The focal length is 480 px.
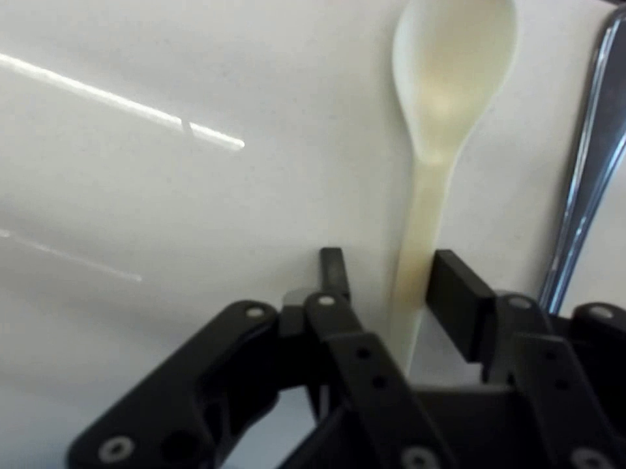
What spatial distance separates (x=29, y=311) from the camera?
175mm

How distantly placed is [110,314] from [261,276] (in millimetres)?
59

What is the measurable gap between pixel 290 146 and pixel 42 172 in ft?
0.280

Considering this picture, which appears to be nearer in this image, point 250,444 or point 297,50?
point 297,50

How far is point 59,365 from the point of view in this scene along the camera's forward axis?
18.2cm

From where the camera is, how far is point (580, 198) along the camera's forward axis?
0.161m

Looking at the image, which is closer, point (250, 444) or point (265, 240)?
point (265, 240)

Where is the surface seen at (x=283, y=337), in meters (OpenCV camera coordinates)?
(-0.007, 0.025, 0.118)

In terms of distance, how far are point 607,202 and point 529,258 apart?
0.031 metres

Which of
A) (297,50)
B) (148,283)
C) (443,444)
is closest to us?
(443,444)

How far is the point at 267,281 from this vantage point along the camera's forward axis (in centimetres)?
17.2

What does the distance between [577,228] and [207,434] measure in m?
0.139

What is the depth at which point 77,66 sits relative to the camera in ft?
0.497

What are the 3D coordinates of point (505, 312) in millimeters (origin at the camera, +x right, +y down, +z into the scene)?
(49, 20, 123)

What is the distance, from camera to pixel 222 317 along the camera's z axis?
0.117 m

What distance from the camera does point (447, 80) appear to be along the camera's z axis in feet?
0.496

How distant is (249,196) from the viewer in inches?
6.44
